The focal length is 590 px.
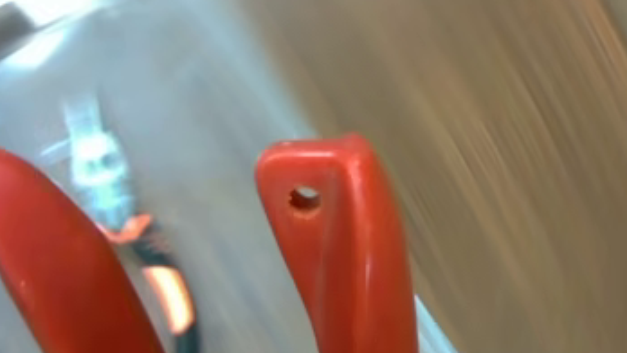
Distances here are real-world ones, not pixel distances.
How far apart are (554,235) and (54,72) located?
1.070ft

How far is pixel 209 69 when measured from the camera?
1.162ft

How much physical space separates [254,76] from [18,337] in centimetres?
19.1

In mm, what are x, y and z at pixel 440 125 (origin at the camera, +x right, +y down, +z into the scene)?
(85, -34, 383)

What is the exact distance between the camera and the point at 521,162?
394 millimetres

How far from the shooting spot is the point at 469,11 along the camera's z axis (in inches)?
15.75

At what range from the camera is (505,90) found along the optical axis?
0.398 m

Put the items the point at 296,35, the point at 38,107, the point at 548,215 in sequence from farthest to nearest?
the point at 548,215
the point at 296,35
the point at 38,107

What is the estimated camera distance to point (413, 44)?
38.7 cm

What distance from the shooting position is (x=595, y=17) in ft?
1.391

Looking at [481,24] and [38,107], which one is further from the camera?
[481,24]

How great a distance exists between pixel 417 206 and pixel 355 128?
63 millimetres

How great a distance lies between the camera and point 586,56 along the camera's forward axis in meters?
0.418

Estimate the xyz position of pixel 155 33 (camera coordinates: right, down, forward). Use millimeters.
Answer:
(-88, -81, 350)

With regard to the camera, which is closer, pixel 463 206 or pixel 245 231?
pixel 245 231

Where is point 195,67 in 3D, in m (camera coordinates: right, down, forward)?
(-0.067, -0.063, 0.352)

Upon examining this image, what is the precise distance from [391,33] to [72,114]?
0.197 m

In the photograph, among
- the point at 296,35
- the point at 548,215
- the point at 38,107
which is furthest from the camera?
the point at 548,215

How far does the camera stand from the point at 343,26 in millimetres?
377

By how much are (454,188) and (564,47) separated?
0.140 metres

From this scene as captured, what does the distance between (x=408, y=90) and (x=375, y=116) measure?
2.9 cm

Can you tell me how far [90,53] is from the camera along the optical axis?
0.340m

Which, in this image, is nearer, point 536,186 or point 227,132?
point 227,132
